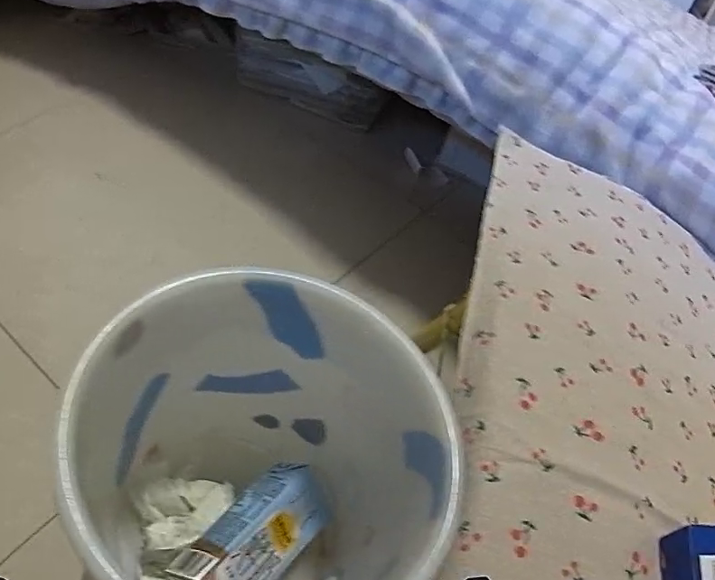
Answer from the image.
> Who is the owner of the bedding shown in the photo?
The photo does not indicate who owns the bedding.
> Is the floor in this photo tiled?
Yes, the floor is tiled.
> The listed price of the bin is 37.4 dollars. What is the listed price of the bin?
The listed price of the bin is 37.4 dollars.
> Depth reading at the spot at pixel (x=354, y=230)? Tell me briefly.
Estimated at 79.5 centimetres.
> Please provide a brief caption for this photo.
Household items on a bedroom floor
